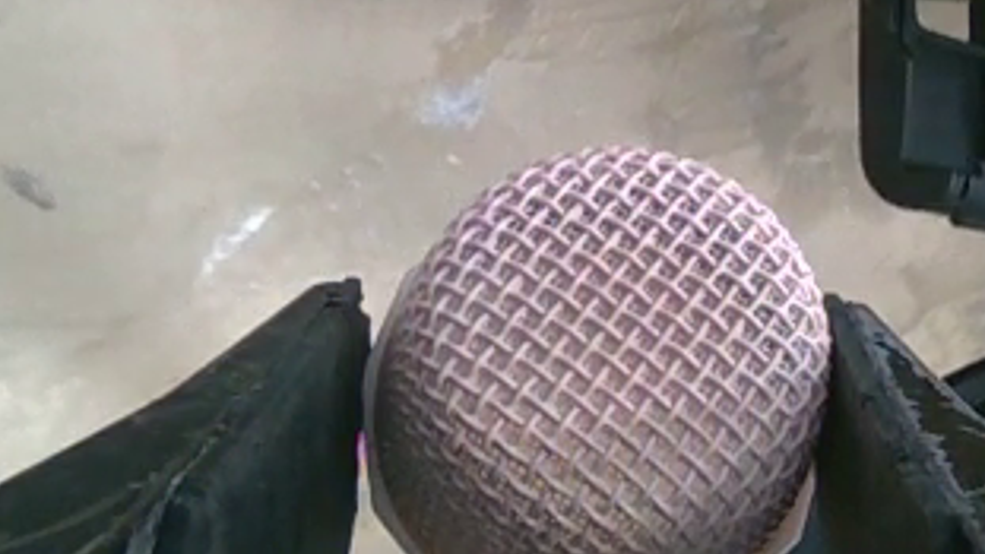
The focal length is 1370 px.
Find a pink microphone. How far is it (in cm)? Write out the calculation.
Position in the image: (603, 340)
Edges: (373, 472), (828, 335)
Size in pixels = √((828 - 373)² + (472 - 335)²) = 475 px
Actual size ≈ 4.5 cm
Distance = focal length · actual size / size in pixels = 1370 · 4.5 / 475 = 13.0 cm
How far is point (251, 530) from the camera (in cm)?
9.4
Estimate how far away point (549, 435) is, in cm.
12.0
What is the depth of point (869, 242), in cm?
48.2
